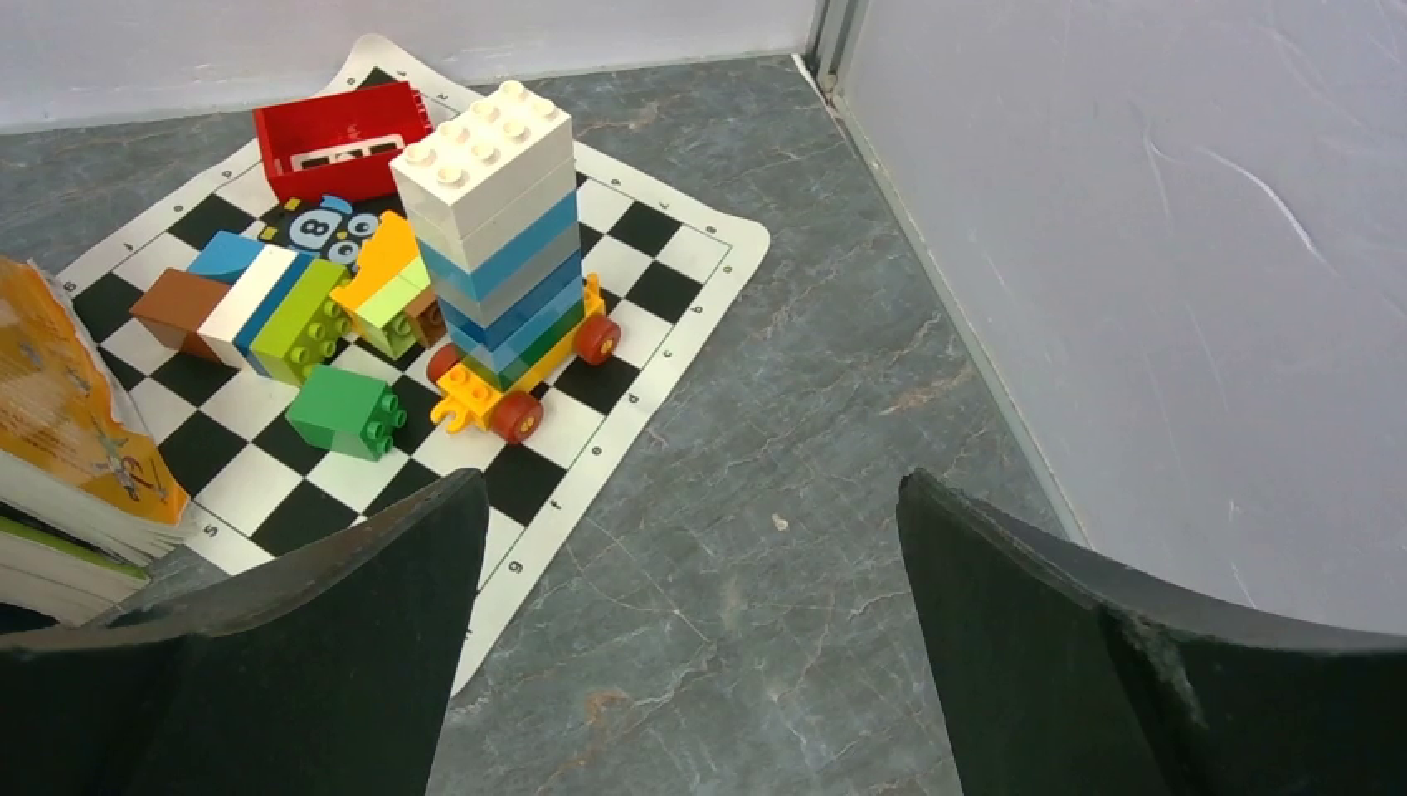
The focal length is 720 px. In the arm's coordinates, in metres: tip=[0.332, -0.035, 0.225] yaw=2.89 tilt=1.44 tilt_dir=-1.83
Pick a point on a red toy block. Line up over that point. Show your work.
Red toy block: at (340, 141)
Where the gripper would land: (659, 677)
Error right in the image: about -0.222 m
Error up in the image: about 0.330 m
Image right, in the arm's axes = (cos(yaw), sin(yaw)) = (cos(2.89), sin(2.89)) = (-0.969, 0.249)
Image up, in the arm's axes = (-sin(yaw), cos(yaw)) = (-0.249, -0.969)
Move = error right * image right + error up * image up = -0.222 * (-0.969, 0.249) + 0.330 * (-0.249, -0.969) = (0.133, -0.375) m
Target = tip + move = (0.332, -0.035) + (0.133, -0.375) = (0.465, -0.410) m
Length of the move = sqrt(0.133^2 + (-0.375)^2) = 0.398 m
Lined up to begin with (within 0.02 m)? 0.398 >= 0.02, so no
